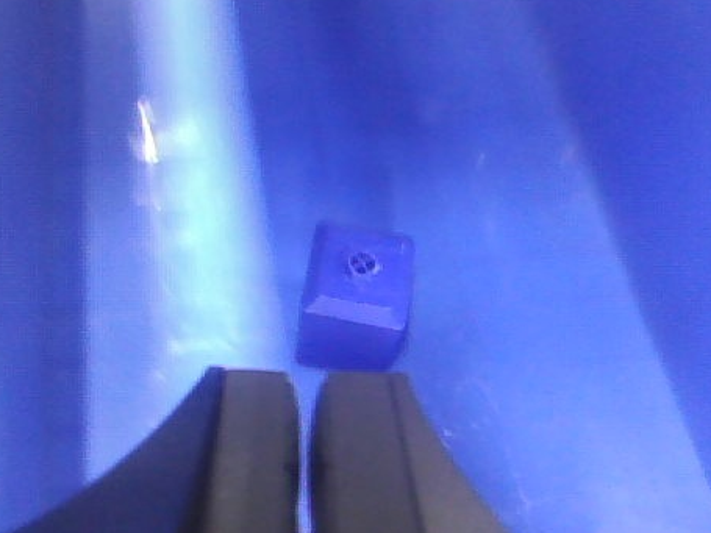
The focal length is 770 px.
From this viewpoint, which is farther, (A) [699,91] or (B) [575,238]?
(B) [575,238]

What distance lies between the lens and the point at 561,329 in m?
0.412

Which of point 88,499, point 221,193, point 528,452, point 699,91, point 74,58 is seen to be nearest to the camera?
point 88,499

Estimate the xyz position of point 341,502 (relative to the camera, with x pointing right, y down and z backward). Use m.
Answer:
(-0.002, 0.026, -0.087)

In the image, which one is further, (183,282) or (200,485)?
(183,282)

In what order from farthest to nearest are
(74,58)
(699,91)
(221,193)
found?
(74,58), (221,193), (699,91)

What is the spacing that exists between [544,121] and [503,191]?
59 millimetres

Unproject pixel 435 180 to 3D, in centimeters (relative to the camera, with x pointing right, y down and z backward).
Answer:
(4.6, -5.0, -45.3)

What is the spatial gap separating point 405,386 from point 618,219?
346 millimetres

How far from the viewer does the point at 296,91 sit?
1.566 ft

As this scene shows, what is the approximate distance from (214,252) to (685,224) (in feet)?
0.761

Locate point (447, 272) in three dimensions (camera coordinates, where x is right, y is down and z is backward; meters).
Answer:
(0.049, 0.003, -0.423)

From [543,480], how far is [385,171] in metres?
0.187

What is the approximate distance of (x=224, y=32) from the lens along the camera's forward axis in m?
0.495

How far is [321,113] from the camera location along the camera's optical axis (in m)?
0.471

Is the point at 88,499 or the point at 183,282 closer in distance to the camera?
the point at 88,499

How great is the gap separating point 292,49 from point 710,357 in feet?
0.970

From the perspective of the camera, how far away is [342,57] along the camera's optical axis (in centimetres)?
49.3

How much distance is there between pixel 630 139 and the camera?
41.1 cm

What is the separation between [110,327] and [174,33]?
0.208 metres

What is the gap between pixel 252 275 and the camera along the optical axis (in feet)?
1.352

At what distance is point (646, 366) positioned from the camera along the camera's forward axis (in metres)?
0.404

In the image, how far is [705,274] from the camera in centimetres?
36.7
